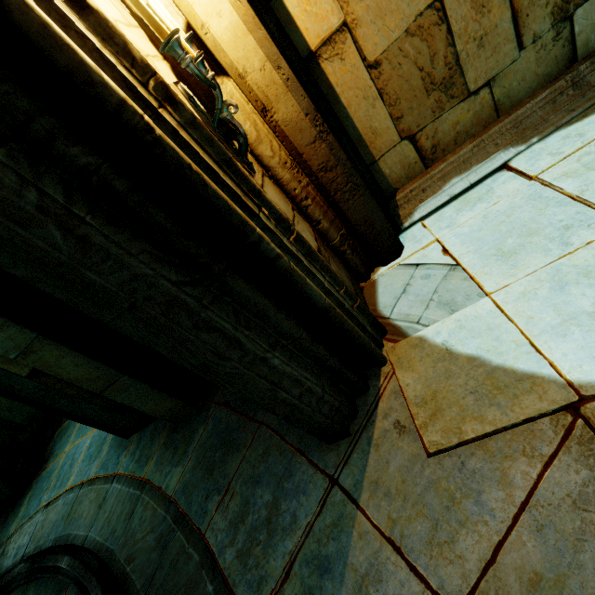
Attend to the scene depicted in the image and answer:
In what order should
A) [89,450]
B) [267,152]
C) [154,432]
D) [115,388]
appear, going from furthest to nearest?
[89,450]
[154,432]
[115,388]
[267,152]

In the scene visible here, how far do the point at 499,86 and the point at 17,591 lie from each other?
25.3 feet

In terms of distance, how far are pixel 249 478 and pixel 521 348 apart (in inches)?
85.2

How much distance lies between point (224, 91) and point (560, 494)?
2.76m

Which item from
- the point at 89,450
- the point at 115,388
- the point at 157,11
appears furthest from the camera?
the point at 89,450

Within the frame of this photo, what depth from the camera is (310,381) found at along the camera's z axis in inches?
72.2

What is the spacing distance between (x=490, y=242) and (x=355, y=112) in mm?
1543

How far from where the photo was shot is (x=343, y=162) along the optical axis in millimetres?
2260

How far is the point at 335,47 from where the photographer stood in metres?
2.26

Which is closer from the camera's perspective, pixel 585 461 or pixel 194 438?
pixel 585 461

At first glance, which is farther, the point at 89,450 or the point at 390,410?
the point at 89,450

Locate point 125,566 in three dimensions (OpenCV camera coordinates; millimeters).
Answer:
(-1581, 2467, 2727)

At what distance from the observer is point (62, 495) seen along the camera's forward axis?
442cm

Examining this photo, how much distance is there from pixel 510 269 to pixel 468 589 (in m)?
1.80

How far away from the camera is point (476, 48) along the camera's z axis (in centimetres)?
233

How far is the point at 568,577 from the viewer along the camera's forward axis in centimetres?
116

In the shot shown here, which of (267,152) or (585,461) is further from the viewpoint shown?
(267,152)

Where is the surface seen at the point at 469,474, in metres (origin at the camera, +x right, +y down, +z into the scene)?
(0.89, 0.92, 1.54)

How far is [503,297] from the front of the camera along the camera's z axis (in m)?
1.94

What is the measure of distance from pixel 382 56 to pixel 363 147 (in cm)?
65

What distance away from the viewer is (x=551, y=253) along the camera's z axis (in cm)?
193

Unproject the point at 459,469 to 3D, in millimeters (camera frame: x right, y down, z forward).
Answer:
(861, 910, 1578)

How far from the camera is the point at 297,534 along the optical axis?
6.29ft
